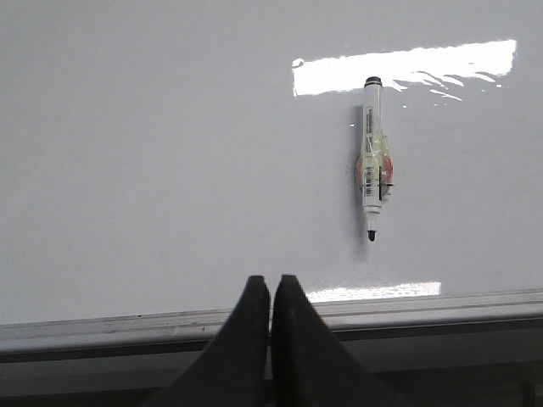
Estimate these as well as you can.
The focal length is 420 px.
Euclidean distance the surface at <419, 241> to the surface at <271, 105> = 6.5 inches.
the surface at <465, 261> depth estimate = 12.8 inches.
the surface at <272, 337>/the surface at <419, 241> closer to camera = The surface at <272, 337>.
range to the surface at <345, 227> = 13.1 inches.
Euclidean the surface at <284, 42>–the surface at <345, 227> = 6.9 inches.
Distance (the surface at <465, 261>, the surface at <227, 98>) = 9.2 inches.
